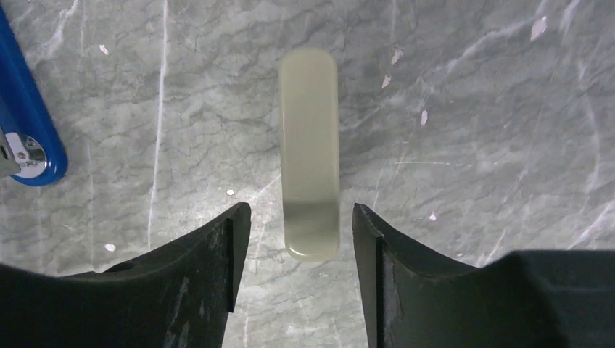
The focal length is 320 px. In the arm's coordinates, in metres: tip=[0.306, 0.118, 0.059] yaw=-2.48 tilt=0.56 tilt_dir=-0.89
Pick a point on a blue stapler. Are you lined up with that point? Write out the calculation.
Blue stapler: at (32, 155)
Going straight down, the gripper lands at: (301, 208)
Gap right in the picture ≈ -0.163 m
Gap up in the picture ≈ 0.017 m
Picture right, in the arm's axes = (cos(yaw), sin(yaw)) = (cos(-2.48), sin(-2.48)) = (-0.789, -0.614)
Picture up, in the arm's axes = (-sin(yaw), cos(yaw)) = (0.614, -0.789)
Move = gap right × picture right + gap up × picture up = -0.163 × (-0.789, -0.614) + 0.017 × (0.614, -0.789) = (0.139, 0.087) m
Target = tip + move = (0.306, 0.118) + (0.139, 0.087) = (0.445, 0.205) m
Length of the move = √(0.139² + 0.087²) = 0.164 m
Lined up (within 0.02 m)? 0.164 ≥ 0.02, so no
